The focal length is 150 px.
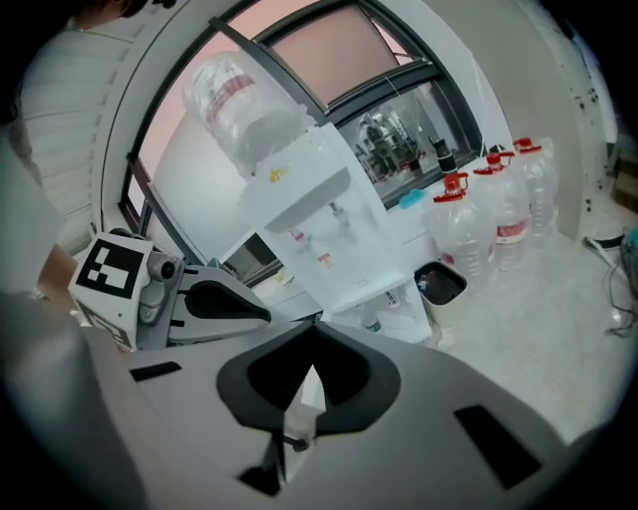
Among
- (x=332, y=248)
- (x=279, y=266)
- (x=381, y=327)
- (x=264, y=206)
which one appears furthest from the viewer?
(x=279, y=266)

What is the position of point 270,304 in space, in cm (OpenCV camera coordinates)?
(-33.3, 38.8, 102.8)

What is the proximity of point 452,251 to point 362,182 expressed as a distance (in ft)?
1.65

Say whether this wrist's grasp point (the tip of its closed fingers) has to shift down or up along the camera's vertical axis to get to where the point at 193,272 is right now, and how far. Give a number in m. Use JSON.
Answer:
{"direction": "up", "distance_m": 0.027}

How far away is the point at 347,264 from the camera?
425 millimetres

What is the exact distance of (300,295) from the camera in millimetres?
948

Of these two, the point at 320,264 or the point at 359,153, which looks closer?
the point at 320,264

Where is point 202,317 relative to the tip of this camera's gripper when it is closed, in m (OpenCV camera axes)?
(-0.104, 0.012, 0.013)

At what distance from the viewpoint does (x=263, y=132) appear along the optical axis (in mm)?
320

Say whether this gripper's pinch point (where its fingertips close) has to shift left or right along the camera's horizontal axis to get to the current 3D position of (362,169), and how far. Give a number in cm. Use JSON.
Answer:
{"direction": "right", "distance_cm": 10.4}

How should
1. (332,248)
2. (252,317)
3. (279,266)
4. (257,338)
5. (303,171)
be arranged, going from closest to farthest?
(257,338)
(252,317)
(303,171)
(332,248)
(279,266)

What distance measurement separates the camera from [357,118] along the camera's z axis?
0.75 m

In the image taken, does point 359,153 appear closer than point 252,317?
No

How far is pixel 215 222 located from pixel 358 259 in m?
1.31

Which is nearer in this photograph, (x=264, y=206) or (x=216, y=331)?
(x=216, y=331)

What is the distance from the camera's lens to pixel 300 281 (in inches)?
16.99

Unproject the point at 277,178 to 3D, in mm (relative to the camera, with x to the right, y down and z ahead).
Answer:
(-87, -159, 310)

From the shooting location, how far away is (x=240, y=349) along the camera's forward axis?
6.4 centimetres

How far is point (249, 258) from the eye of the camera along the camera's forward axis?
148.2 cm

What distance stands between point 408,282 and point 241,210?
53.6cm

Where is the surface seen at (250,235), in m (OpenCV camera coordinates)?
(-0.558, -0.127, 1.209)

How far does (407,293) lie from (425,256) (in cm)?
36.5

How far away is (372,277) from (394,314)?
32.0 cm

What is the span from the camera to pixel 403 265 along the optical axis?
0.38m

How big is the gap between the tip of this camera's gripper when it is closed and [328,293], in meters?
0.37

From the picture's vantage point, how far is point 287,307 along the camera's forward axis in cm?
101.9

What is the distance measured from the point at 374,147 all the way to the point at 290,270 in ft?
3.15
